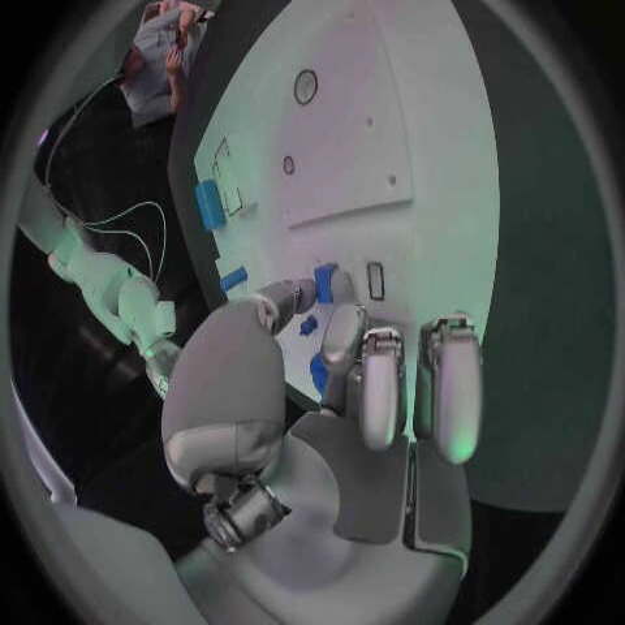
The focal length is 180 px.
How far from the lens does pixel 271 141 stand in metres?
0.124

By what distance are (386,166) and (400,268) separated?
53 mm

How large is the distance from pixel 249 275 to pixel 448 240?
23.5 centimetres

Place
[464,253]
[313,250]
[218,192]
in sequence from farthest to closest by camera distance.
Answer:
[218,192] → [313,250] → [464,253]

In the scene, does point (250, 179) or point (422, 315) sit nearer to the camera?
point (422, 315)

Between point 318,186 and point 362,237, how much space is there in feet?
0.146

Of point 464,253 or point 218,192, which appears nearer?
point 464,253

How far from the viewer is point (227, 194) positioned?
17.8cm

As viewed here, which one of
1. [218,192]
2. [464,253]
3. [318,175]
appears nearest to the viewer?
[464,253]

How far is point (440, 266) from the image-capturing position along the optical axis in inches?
3.67

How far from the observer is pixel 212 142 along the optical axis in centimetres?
17.8

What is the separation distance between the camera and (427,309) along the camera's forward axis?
11.0 cm

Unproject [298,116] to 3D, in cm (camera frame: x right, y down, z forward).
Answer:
(-1.3, -11.5, 9.9)

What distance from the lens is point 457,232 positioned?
0.079 metres

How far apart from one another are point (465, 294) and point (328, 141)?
120 mm

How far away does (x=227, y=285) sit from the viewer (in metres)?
0.217

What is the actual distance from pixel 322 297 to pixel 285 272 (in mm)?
70

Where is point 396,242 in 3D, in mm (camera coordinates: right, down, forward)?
(52, -36, 104)

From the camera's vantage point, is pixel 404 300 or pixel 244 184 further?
pixel 244 184

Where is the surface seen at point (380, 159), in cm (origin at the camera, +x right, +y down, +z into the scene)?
(3.7, -7.1, 8.4)

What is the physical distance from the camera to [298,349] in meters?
0.254

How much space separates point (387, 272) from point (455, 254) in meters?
0.046

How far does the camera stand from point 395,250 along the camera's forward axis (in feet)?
0.347
